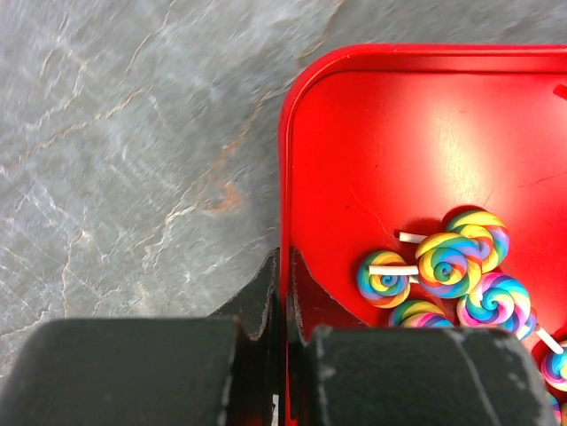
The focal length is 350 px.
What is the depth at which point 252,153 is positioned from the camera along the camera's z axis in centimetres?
15.7

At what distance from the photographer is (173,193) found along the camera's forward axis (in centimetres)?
16.8

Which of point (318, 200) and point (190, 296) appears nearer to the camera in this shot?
point (318, 200)

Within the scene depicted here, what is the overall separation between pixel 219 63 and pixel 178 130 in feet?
0.12

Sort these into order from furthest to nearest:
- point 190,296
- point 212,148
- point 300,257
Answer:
point 190,296
point 212,148
point 300,257

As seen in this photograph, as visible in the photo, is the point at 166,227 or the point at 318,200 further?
the point at 166,227

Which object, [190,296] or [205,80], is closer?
[205,80]

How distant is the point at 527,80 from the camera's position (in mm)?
130

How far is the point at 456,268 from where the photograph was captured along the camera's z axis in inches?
5.45

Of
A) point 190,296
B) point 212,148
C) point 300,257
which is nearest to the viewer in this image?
point 300,257

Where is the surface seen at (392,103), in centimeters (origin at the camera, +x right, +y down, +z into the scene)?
(4.0, -4.3, 13.5)

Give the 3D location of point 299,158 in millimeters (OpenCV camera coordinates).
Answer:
(5, -23, 143)

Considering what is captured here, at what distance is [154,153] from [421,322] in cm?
14.1

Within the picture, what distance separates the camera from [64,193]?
17.7cm

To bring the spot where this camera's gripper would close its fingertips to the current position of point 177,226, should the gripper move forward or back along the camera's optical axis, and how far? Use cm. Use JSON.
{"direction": "forward", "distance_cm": 2.3}

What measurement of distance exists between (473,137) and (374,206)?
1.86 inches

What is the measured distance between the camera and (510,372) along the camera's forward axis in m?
0.03

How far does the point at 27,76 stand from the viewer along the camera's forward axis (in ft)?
0.53

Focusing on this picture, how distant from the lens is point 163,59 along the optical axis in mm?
151

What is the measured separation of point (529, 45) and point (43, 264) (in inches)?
9.86

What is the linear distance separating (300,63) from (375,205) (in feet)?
0.22

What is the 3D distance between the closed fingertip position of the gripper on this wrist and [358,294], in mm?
38

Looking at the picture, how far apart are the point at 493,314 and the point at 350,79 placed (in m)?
0.11

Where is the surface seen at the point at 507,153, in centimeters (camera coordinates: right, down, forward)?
(8.8, -2.4, 13.8)

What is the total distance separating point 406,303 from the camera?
151mm

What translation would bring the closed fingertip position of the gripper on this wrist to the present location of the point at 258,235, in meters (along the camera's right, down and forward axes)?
(-0.013, -0.008, 0.018)

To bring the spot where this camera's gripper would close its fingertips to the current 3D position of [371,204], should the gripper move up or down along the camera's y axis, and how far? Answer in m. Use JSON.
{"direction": "up", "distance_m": 0.023}
